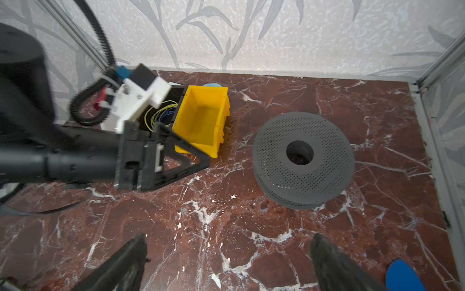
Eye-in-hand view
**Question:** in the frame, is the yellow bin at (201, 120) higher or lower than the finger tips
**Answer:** higher

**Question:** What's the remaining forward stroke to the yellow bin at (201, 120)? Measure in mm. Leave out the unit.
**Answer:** 431

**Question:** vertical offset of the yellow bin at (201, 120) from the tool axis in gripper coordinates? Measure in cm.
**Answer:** down by 7.6

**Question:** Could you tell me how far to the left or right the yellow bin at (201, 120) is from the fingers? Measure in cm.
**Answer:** left by 7.3

